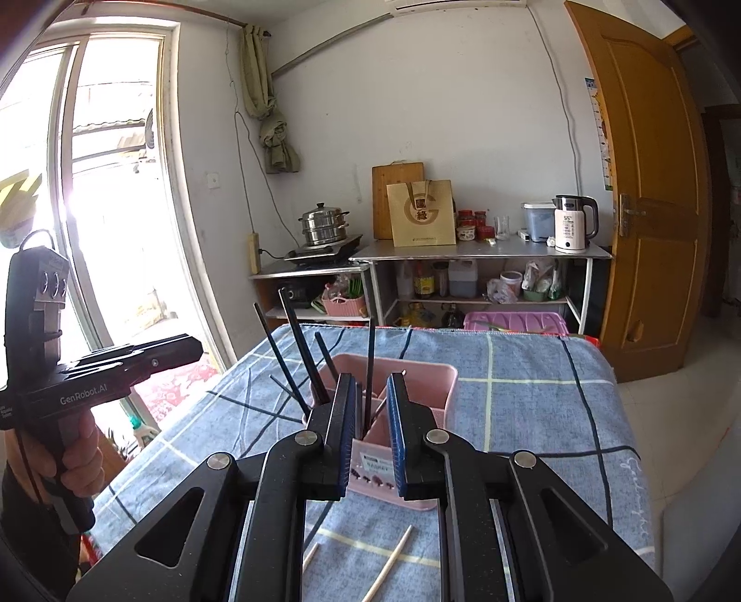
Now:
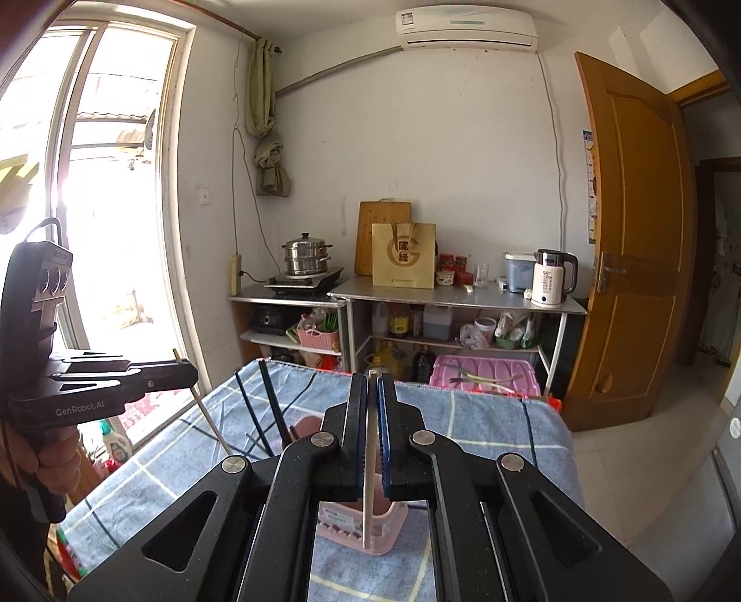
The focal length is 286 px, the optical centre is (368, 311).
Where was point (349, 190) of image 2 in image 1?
[359, 158]
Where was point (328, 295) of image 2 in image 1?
[350, 260]
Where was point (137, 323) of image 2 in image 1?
[161, 321]
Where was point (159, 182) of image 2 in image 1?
[166, 173]
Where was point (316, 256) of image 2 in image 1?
[333, 224]
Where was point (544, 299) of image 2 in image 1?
[568, 244]
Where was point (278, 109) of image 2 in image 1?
[276, 88]
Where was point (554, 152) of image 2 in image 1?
[559, 101]
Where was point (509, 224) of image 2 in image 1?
[524, 175]
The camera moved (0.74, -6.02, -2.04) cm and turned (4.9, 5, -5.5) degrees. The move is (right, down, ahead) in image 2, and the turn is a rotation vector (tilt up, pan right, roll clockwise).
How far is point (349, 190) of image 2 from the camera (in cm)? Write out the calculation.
Match in image 1: (359, 158)
Lens distortion: too large to triangulate
Estimated depth ≈ 161.6 cm
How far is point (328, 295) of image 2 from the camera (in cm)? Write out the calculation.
Match in image 1: (350, 260)
Lens distortion: small
Corrected for the turn = (350, 260) rotated by (-4.9, -5, 5.5) degrees = (329, 282)
Disparity in y = 282 − 295 = -13 px
Pixels from centre = 282 − 311 = -29 px
Depth = (focal length × move down − pixels from centre × move ahead) ÷ disparity = (286 × (-6.02) − (-29) × (-2.04)) ÷ (-13) = (-1721.72 − 59.16) ÷ (-13) = -1780.88 ÷ (-13) = 137.0 cm
